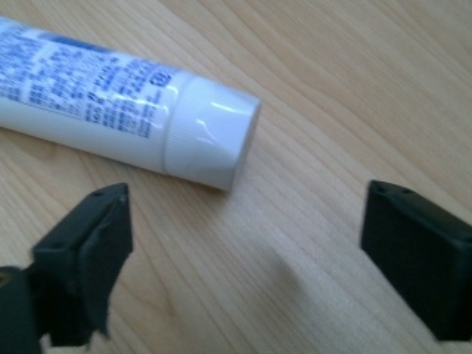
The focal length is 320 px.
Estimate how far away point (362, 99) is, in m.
0.173
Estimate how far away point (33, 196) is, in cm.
12.7
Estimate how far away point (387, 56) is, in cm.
19.0
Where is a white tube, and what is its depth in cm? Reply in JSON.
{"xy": [0, 73], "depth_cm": 11.5}
